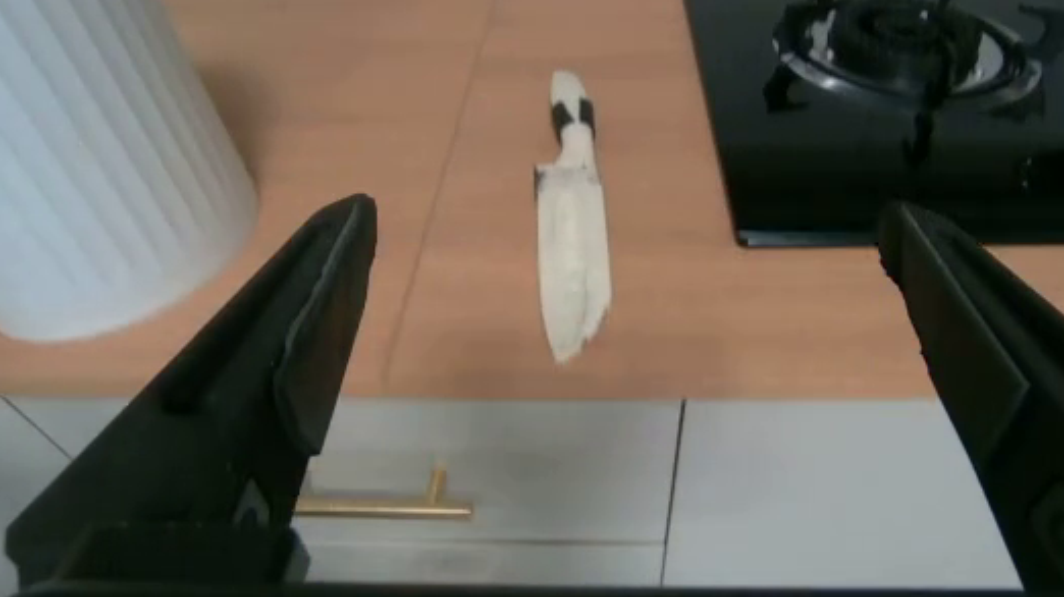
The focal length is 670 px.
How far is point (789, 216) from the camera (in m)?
0.421
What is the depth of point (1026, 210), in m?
0.424
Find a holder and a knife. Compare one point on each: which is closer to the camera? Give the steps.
Holder: at (72, 111), depth ≈ 30.7 cm
Knife: at (573, 233), depth ≈ 40.5 cm
Depths: 30.7 < 40.5
Answer: holder
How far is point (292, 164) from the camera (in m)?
0.474
